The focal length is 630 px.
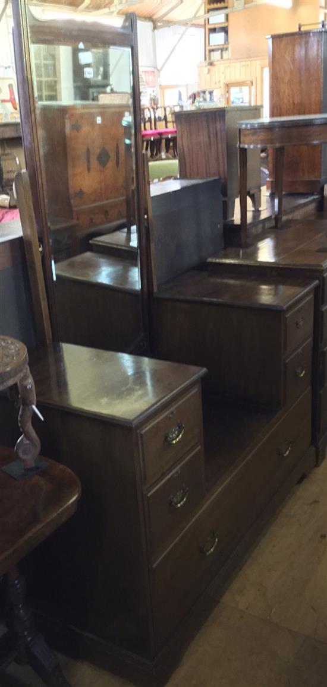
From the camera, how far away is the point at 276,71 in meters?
3.52

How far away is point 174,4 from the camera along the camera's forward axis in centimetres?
1150

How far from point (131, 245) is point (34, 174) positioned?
585 mm

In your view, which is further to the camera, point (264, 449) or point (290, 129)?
point (290, 129)

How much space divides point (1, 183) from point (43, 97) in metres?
2.62

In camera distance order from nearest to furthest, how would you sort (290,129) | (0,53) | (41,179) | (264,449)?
1. (41,179)
2. (264,449)
3. (290,129)
4. (0,53)

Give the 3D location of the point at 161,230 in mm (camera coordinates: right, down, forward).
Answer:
(-8, -430, 2391)

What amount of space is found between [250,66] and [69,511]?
36.0 feet

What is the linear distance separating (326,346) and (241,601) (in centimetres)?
107

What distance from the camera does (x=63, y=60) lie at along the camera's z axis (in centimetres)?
179

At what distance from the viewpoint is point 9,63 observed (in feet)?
26.0

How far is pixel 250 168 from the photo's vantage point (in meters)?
2.97

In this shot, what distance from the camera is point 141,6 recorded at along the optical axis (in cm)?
1119

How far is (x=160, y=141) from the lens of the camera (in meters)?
8.66

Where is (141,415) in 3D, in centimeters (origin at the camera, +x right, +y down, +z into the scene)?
(-5, 16, 139)

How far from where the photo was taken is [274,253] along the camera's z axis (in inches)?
103

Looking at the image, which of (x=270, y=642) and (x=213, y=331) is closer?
(x=270, y=642)

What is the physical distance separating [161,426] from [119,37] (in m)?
1.28

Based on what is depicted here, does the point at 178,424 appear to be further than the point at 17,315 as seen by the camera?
No

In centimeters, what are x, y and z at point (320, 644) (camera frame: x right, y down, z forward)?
(44, 84, 176)

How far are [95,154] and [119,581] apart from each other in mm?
1286

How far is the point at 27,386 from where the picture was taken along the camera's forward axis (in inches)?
52.9

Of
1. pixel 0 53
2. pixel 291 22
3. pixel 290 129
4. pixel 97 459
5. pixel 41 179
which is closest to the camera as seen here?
pixel 97 459
